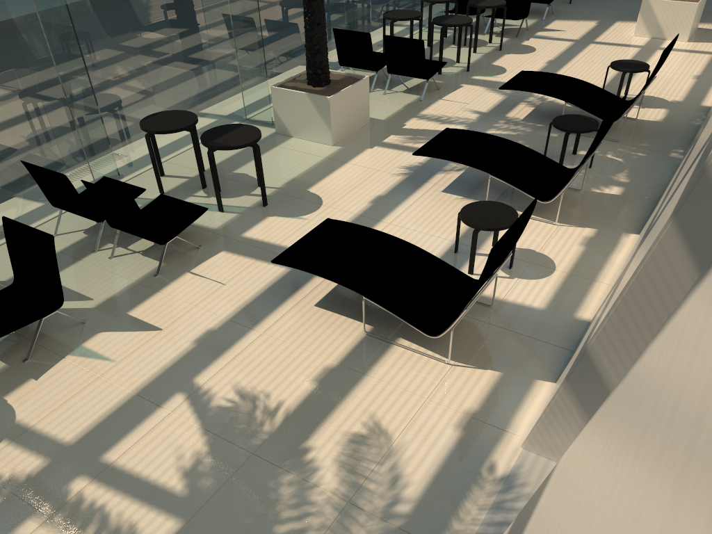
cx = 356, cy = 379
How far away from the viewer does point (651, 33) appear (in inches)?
464

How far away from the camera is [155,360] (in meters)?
5.18

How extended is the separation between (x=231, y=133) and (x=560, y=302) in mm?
4080

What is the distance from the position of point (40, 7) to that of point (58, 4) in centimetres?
31

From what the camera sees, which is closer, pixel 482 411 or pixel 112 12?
pixel 482 411

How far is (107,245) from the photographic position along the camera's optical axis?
6.62 meters

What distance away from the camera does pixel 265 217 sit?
6.97 meters

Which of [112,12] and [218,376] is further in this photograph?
[112,12]

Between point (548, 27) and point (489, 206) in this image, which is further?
point (548, 27)

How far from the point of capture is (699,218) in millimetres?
2804

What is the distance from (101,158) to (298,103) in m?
2.78

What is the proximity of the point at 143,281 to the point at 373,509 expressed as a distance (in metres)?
3.56

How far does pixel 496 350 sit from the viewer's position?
515cm

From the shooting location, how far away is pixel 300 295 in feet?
19.1

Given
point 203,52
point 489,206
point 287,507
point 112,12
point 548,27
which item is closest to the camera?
point 287,507

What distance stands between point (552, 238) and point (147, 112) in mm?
5247

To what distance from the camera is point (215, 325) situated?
5508 millimetres

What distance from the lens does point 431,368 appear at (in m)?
5.00

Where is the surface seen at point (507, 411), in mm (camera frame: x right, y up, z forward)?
(1158, -240, 4621)

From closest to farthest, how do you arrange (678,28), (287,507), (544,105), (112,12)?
(287,507)
(112,12)
(544,105)
(678,28)

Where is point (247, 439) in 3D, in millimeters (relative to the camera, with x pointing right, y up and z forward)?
(-801, -439, 4490)

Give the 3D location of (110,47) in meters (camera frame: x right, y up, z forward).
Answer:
(-2.82, 3.82, 6.97)

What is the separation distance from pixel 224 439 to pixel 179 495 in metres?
0.55
